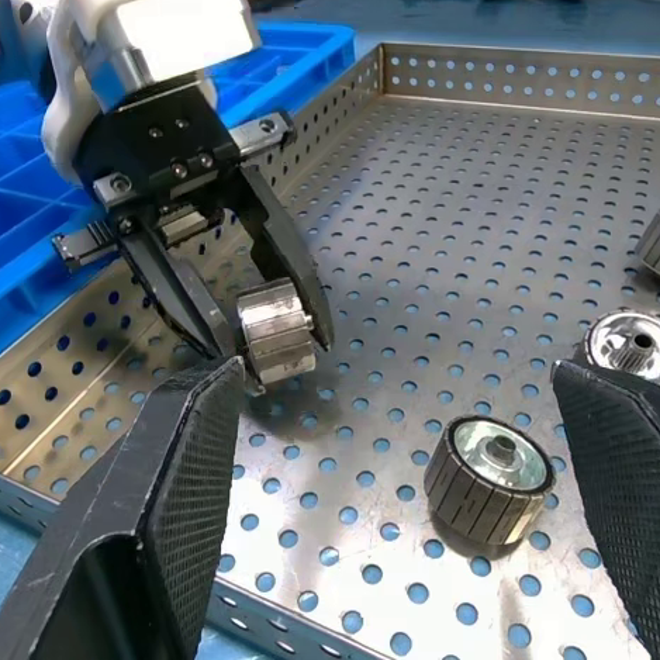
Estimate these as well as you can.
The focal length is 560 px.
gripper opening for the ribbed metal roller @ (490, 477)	3 centimeters
